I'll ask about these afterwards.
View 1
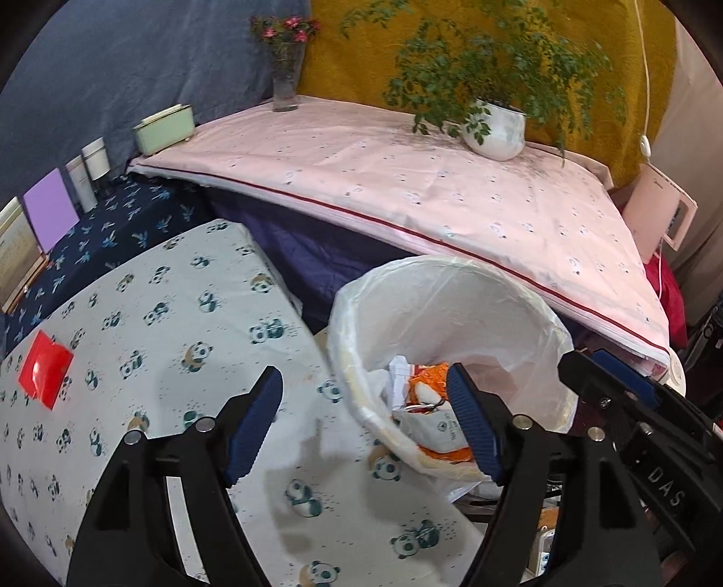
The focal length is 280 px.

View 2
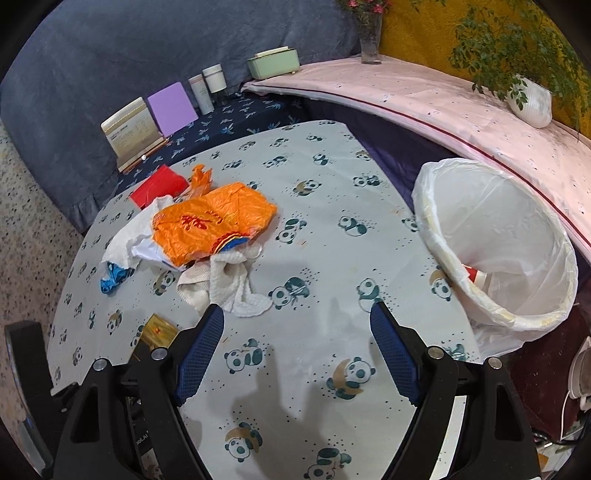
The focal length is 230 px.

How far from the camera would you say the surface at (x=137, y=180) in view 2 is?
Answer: Roughly 0.544 meters.
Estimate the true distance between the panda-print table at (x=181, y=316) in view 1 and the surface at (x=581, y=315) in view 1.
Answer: Roughly 0.473 meters.
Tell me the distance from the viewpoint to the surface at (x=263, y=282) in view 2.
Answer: Roughly 0.215 meters.
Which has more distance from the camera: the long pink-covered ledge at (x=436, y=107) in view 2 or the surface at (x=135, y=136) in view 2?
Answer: The surface at (x=135, y=136) in view 2.
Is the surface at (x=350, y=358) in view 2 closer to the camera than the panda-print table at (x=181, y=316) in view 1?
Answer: Yes.
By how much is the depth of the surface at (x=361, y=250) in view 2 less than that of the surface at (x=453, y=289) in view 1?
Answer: 0.129 meters.
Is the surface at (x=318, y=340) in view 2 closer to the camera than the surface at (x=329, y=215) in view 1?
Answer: Yes.
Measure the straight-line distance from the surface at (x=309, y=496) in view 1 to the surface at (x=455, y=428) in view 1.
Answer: Roughly 0.208 meters.
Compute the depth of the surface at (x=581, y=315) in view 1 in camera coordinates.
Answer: Roughly 0.264 meters.
